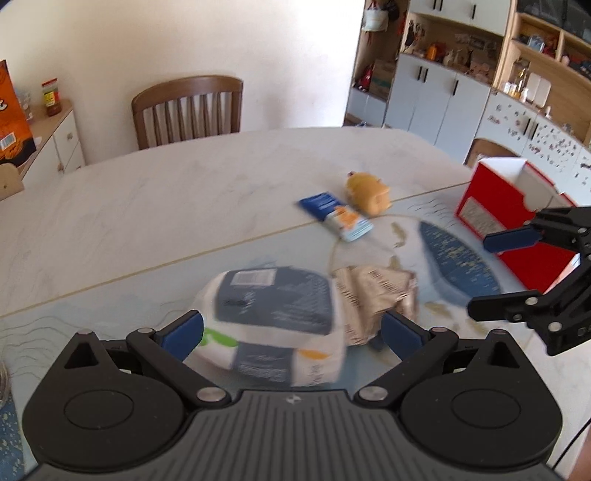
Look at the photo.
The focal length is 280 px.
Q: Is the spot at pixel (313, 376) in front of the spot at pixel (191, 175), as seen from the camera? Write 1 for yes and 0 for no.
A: 1
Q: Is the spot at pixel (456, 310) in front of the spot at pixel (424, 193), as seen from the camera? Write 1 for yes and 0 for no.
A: 1
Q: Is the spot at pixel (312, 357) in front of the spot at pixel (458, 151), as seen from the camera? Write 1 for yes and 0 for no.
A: 1
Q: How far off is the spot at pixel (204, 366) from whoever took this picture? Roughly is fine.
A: 201 mm
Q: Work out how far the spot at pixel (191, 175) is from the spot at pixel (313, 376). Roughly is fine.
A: 336 mm
